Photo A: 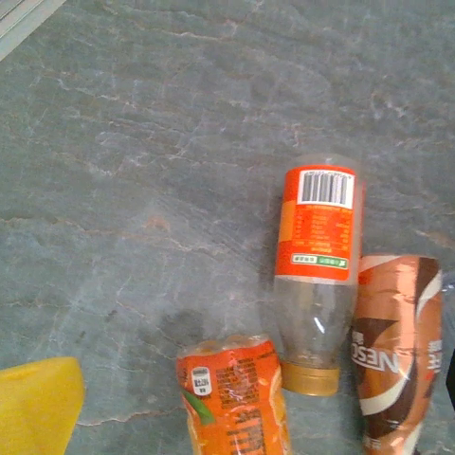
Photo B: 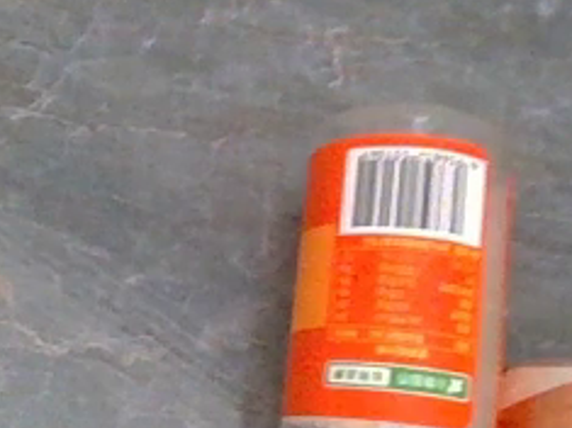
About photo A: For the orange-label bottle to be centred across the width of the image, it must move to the left.
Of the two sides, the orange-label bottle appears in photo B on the right.
